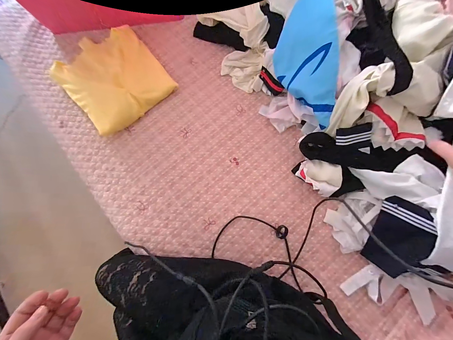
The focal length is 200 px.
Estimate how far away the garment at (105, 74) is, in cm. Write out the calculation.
Opposite edges: (80, 40), (143, 116)
Actual span: about 30.3 cm
Span in pixels = sqrt((143 - 80)^2 + (116 - 40)^2) = 99 px
Depth = focal length * actual span / span in pixels = 200 * 30.3 / 99 = 61.2 cm
